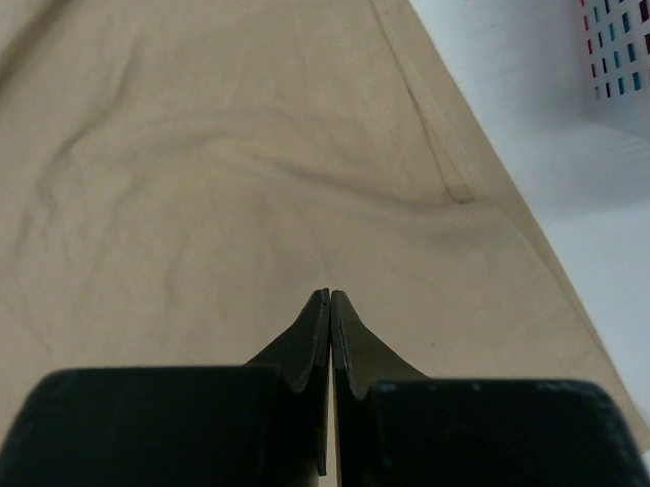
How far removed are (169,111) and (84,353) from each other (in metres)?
0.156

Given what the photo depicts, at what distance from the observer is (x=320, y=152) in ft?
0.716

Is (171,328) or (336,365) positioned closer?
(336,365)

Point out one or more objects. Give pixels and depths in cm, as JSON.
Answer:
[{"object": "hem", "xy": [439, 132], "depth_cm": 21.3}]

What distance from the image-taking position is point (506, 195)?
21.7 centimetres

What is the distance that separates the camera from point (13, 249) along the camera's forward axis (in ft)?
0.781

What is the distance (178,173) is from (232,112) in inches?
1.77

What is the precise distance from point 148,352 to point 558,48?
0.930 ft

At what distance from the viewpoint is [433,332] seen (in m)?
0.233

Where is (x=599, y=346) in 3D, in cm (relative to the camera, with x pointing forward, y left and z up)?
(22.9, -16.1, -6.1)

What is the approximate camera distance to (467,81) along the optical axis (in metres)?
0.207

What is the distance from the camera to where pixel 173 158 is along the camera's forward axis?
0.223 meters

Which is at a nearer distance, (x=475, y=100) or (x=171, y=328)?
(x=475, y=100)

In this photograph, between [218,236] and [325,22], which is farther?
[218,236]

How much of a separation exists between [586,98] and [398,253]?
12.6 centimetres

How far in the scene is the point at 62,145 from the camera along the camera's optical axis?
22.5cm

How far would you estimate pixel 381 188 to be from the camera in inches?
8.66

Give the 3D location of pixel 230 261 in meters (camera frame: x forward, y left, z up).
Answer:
(0.232, 0.054, -0.010)
